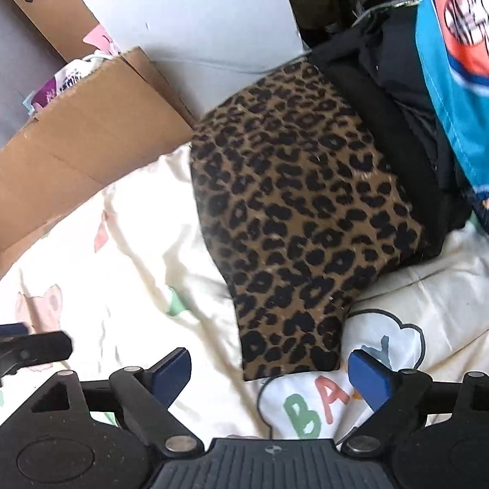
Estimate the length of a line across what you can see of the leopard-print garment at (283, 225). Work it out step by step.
Real size ≈ 20.3 cm
Endpoints: (207, 247), (402, 191)
Size in the image = sqrt((402 - 207)^2 + (247 - 191)^2) = 203 px
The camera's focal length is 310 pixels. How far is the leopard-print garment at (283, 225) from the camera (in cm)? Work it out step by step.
Distance from the camera = focal length * real size / size in the image = 310 * 20.3 / 203 = 31.0 cm
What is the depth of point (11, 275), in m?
0.533
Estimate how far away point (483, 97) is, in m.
0.182
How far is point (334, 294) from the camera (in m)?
0.277
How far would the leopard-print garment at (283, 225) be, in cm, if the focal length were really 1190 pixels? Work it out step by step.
Distance from the camera = focal length * real size / size in the image = 1190 * 20.3 / 203 = 119.0 cm
